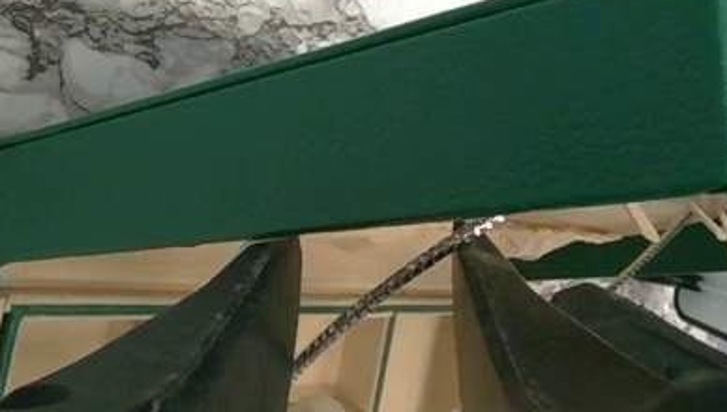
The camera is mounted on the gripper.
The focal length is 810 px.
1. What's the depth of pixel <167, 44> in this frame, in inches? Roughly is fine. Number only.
11
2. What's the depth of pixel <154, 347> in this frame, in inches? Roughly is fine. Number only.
4
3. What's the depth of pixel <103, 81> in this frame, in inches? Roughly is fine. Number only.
10
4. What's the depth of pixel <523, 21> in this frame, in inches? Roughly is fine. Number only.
4
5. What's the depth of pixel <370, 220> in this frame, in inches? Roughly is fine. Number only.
5
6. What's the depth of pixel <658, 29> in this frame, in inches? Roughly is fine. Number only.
4
